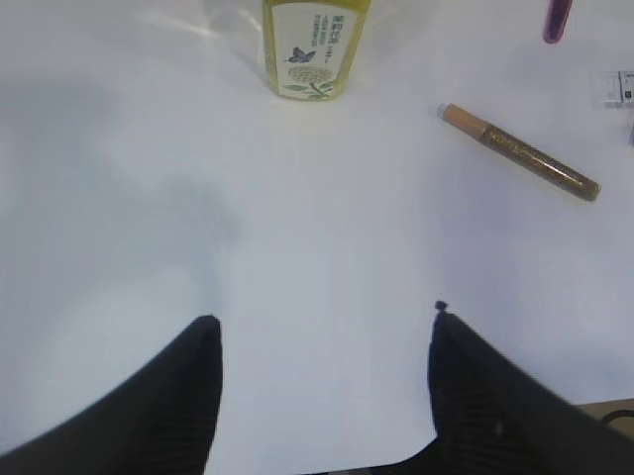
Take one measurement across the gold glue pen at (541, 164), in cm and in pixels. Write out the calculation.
Real size ≈ 13.4 cm
Endpoints: (439, 107), (597, 196)
Size in pixels = √((597 − 439)² + (196 − 107)²) = 181 px
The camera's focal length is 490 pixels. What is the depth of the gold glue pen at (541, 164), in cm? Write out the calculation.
Depth = focal length × real size ÷ size in pixels = 490 × 13.4 ÷ 181 = 36.3 cm
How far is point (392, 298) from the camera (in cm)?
35.3
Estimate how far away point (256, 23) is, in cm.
37.4
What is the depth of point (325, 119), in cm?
36.7
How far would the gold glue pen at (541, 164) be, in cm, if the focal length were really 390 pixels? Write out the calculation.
Depth = focal length × real size ÷ size in pixels = 390 × 13.4 ÷ 181 = 28.9 cm
